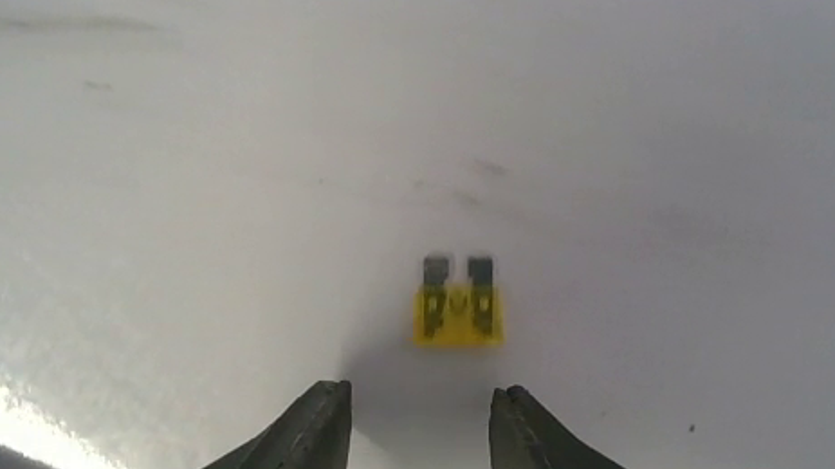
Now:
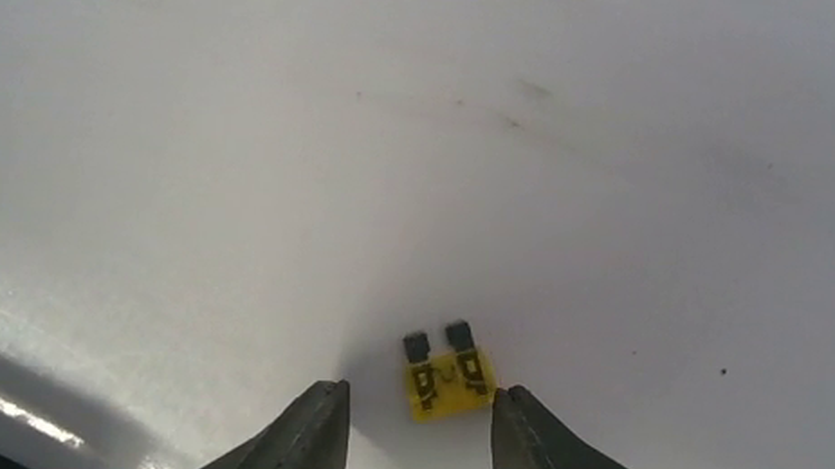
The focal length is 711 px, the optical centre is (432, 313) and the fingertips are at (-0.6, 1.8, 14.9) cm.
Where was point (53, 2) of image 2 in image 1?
[17, 107]
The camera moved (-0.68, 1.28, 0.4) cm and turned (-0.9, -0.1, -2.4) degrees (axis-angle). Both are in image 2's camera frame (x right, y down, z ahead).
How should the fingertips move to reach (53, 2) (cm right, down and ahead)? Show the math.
Same point in image 1: (17, 107)
Lens distortion: small
With the camera's turn undone = (17, 107) rotated by (0.9, 0.1, 2.4) degrees = (26, 78)
Shift in y = 78 - 2 = 76 px
Pixels from centre = 78 - 313 = -235 px
Depth = (focal length * move down - pixels from centre * move ahead) / shift = (711 * 1.28 - (-235) * 0.4) / 76 = (910.08 - (-94)) / 76 = 1004.08 / 76 = 13.2 cm
Right of the camera = (x - centre x) * depth / focal length = (53 - 432) * 13.2 / 711 = -7.0 cm
Down from the camera = (y - centre y) * depth / focal length = (2 - 313) * 13.2 / 711 = -5.8 cm
Offset = (right, down, depth) - fingertips = (-7.0, -5.8, 13.2) - (-0.6, 1.8, 14.9) = (-6.4, -7.6, -1.7) cm
Between the fingers? no
